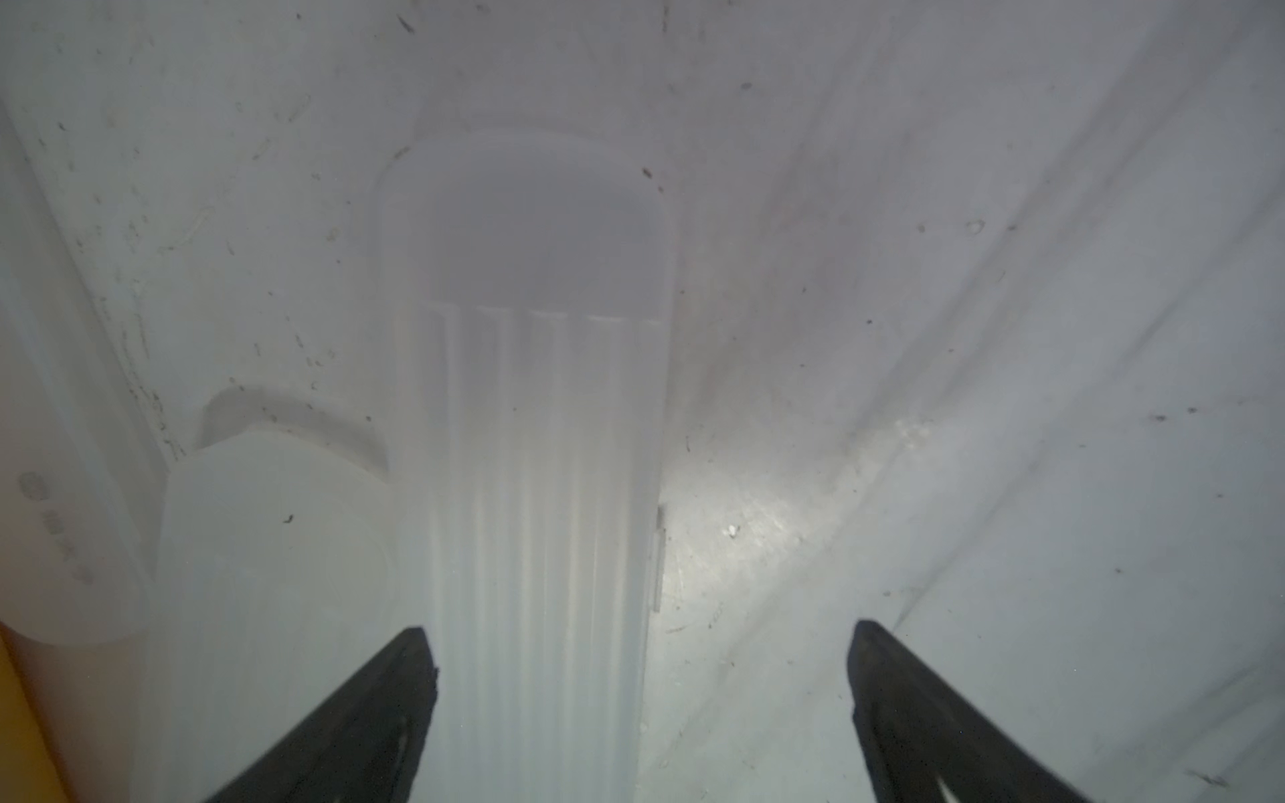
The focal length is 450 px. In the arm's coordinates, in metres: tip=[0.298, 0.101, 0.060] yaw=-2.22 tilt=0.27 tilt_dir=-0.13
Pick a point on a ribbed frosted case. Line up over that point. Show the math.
Ribbed frosted case: pixel (524, 235)
Spot straight below the gripper: (657, 531)
Offset right in the picture ≈ -0.038 m
Offset up in the picture ≈ 0.082 m
Picture right, in the arm's axes = (cos(yaw), sin(yaw)) = (cos(-2.22), sin(-2.22)) = (-0.605, -0.797)
Picture up, in the arm's axes = (-sin(yaw), cos(yaw)) = (0.797, -0.605)
Move = offset right × picture right + offset up × picture up = -0.038 × (-0.605, -0.797) + 0.082 × (0.797, -0.605) = (0.088, -0.019) m
Target = tip + move = (0.298, 0.101) + (0.088, -0.019) = (0.386, 0.082) m
Distance to move = √(0.088² + (-0.019)²) = 0.090 m
Lined up to begin with (within 0.02 m)? 0.090 ≥ 0.02, so no
